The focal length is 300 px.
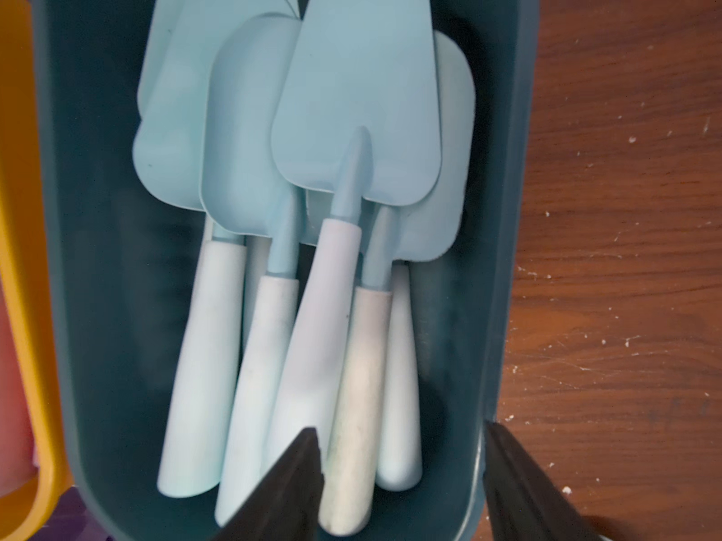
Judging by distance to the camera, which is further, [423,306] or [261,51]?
[423,306]

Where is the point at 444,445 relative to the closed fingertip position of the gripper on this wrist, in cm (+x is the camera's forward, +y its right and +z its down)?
(5.1, 2.9, 2.8)

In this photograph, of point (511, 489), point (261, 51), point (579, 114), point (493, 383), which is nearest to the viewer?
point (511, 489)

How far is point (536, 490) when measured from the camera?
0.206 ft

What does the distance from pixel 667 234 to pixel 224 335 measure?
0.772 ft

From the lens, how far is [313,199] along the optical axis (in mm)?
137

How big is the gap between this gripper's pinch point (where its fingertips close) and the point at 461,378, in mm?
50

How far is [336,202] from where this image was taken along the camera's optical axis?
128 millimetres

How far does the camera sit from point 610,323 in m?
0.161

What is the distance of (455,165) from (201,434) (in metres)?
0.157

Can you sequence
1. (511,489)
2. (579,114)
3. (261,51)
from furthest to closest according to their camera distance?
1. (579,114)
2. (261,51)
3. (511,489)

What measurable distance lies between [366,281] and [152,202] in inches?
4.29

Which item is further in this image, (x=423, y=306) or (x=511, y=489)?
(x=423, y=306)

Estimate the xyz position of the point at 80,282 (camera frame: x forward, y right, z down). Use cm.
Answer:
(12.9, -11.1, 0.5)

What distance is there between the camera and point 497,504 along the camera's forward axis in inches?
3.10

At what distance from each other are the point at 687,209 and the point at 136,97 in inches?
10.94

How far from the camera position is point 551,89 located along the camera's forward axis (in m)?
0.157

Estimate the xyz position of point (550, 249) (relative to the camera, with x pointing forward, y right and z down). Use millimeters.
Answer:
(163, 107, -11)

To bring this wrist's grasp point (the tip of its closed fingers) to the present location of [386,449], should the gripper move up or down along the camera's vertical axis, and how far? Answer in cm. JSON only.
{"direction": "down", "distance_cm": 2.8}

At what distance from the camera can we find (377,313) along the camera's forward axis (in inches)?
5.15

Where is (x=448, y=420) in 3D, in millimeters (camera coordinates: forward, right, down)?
(146, 43, 69)

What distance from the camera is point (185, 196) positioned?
0.452 ft

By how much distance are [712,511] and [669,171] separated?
0.611 feet

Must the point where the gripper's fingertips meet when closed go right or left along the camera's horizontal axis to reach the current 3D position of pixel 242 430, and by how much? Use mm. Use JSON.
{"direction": "left", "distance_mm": 62}

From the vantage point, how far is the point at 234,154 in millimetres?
134

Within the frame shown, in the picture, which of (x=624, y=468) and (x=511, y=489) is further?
(x=624, y=468)

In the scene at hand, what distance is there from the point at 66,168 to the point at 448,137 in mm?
148
